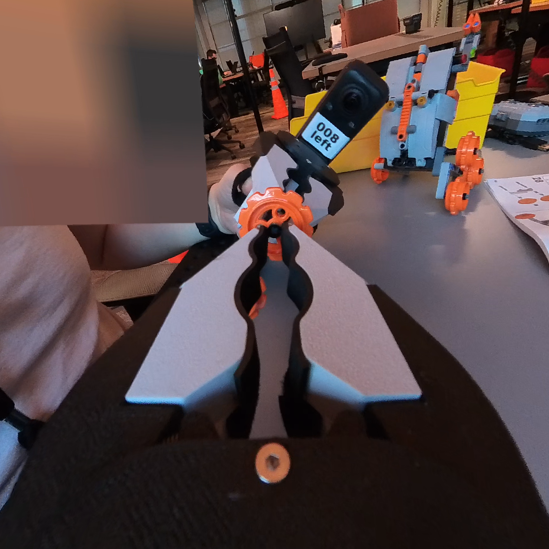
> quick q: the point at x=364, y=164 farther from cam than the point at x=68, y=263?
Yes.
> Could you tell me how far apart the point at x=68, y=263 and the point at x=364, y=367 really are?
27.0cm.
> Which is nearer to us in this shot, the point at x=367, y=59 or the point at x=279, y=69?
The point at x=367, y=59.
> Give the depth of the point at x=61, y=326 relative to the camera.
24.5cm.
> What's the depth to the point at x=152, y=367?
7.3cm.
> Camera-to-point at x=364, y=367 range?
7.2cm.
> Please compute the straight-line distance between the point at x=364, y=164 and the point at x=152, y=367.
48.0cm.
